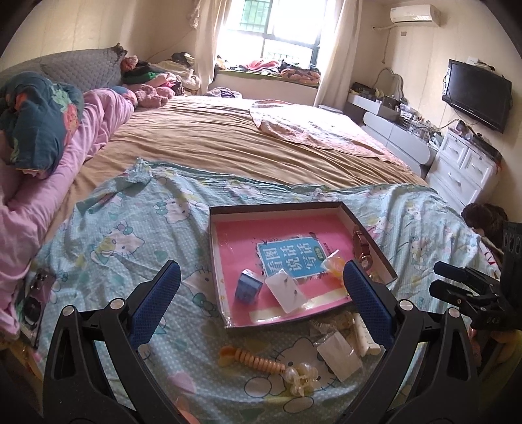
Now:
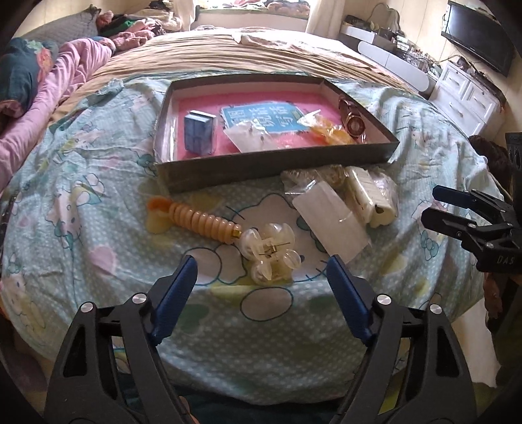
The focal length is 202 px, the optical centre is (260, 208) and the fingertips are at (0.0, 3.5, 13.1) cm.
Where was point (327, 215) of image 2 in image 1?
[337, 354]
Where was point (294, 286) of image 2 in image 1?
[314, 395]
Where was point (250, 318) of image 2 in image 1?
[288, 412]
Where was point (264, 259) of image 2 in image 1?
[300, 385]
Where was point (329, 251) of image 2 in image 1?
[336, 373]
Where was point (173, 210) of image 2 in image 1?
[238, 355]
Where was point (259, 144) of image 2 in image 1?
[293, 298]
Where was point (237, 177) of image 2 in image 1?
[277, 326]
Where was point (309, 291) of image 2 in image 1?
[323, 397]
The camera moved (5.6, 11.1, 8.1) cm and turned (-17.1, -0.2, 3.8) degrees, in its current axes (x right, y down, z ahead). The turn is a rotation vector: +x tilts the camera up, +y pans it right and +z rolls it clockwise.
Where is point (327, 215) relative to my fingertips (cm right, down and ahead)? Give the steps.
Same point in image 1: (337, 354)
Lens distortion: too large to triangulate
Depth ≈ 16.0 cm
Right of the camera ≈ 5.5 cm
Down from the camera ≈ 0.6 cm
From the fingertips = (right, down, depth) − fingertips = (5.5, 0.6, 16.0) − (0.0, 3.5, 13.1) = (5.5, -2.9, 2.9) cm
Between the fingers? no
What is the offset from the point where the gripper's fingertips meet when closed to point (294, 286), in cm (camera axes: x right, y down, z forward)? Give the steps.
Same point in image 1: (314, 395)
Lens distortion: too large to triangulate
Depth ≈ 13.5 cm
Right of the camera ≈ 2.4 cm
Down from the camera ≈ 5.6 cm
From the fingertips = (right, down, depth) − fingertips = (2.4, 5.6, 13.5) − (0.0, 3.5, 13.1) = (2.4, 2.1, 0.4) cm
Between the fingers? no
